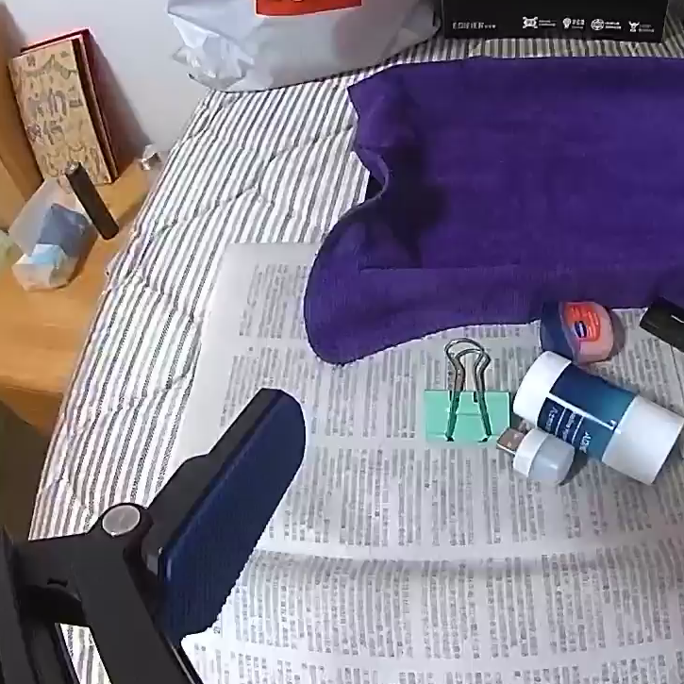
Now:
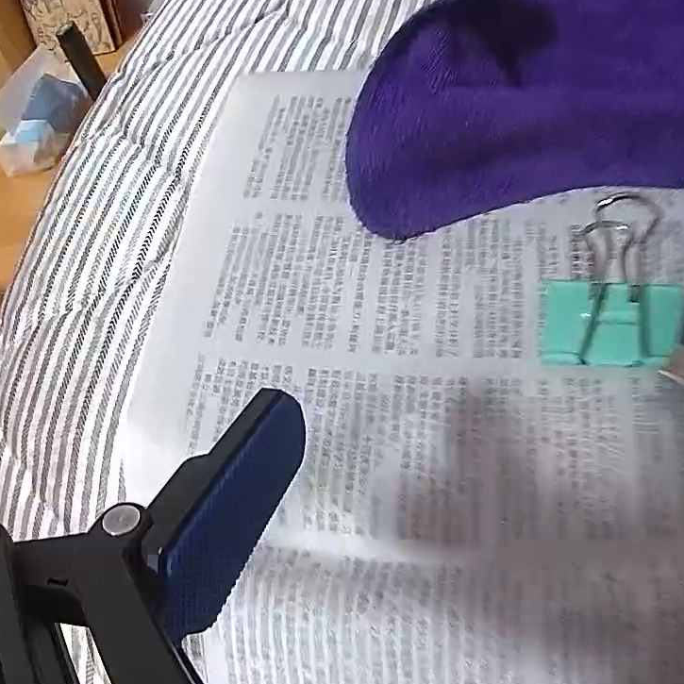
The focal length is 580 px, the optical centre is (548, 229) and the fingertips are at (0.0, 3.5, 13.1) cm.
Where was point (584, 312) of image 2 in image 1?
[448, 409]
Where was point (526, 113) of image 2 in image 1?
[416, 285]
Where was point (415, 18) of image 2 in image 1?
[343, 219]
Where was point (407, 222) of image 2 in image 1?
[345, 353]
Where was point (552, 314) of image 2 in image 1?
[430, 410]
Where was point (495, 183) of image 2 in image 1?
[402, 326]
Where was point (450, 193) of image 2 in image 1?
[372, 334]
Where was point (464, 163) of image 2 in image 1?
[380, 315]
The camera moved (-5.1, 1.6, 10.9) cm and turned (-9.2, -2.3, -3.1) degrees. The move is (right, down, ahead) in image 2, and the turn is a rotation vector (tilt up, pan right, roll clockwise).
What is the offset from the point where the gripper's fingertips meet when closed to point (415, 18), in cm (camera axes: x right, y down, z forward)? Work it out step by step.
Match in image 1: (343, 219)
Lens distortion: too large to triangulate
Estimated depth ≈ 19.1 cm
Right of the camera ≈ -4.7 cm
Down from the camera ≈ -7.4 cm
From the fingertips = (right, down, depth) − fingertips = (-4.7, -7.4, 19.1) − (0.0, 3.5, 13.1) = (-4.7, -10.9, 6.0) cm
Between the fingers? no
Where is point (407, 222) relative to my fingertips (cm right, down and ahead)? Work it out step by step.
Match in image 1: (345, 353)
Lens distortion: too large to triangulate
Estimated depth ≈ 19.4 cm
Right of the camera = (x − centre x) × depth ÷ focal length = (407 − 548) × 19.4 ÷ 580 = -4.7 cm
Down from the camera = (y − centre y) × depth ÷ focal length = (222 − 229) × 19.4 ÷ 580 = -0.2 cm
From the fingertips = (right, down, depth) − fingertips = (-4.7, -0.2, 19.4) − (0.0, 3.5, 13.1) = (-4.7, -3.7, 6.3) cm
Between the fingers? no
